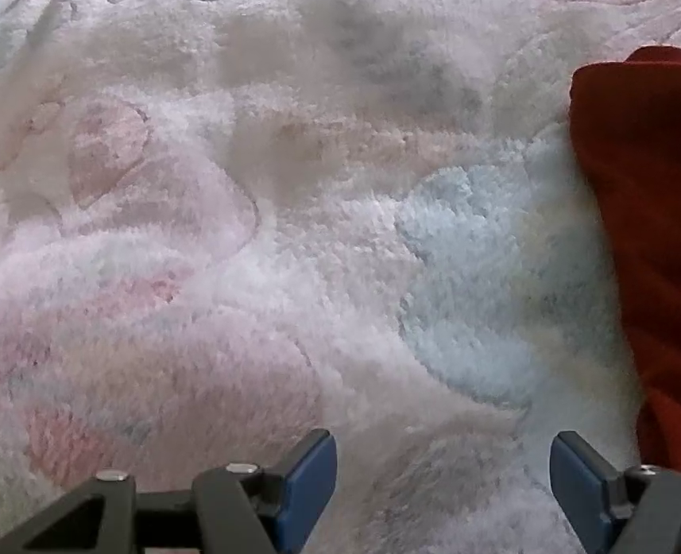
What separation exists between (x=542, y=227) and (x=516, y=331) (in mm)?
52

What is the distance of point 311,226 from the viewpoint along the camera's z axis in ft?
0.790

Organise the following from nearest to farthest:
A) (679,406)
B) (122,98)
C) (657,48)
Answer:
(679,406) → (657,48) → (122,98)

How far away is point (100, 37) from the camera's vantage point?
35.0 centimetres

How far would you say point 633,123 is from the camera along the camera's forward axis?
0.781 ft

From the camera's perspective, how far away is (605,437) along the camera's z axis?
174mm

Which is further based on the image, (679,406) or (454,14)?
(454,14)

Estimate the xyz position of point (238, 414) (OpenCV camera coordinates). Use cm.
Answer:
(-3.2, 4.1, 17.6)

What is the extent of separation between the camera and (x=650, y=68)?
239mm

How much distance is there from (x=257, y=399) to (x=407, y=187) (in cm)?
11.6

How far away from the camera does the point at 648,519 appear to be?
0.240 feet

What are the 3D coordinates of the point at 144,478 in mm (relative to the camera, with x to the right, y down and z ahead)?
(-60, 58, 162)

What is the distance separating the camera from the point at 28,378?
0.590 feet

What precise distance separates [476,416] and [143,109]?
23.6cm

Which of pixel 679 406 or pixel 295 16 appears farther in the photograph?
pixel 295 16

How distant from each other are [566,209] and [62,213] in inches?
9.11

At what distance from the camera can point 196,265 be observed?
224 mm

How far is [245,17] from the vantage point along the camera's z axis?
13.43 inches

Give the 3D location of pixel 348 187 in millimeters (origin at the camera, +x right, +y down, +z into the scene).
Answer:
(3, -38, 252)

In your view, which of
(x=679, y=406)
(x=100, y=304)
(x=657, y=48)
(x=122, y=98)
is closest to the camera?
(x=679, y=406)

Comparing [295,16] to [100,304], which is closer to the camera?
[100,304]

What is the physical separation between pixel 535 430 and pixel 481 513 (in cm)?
3.4

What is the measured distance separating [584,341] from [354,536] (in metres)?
0.105
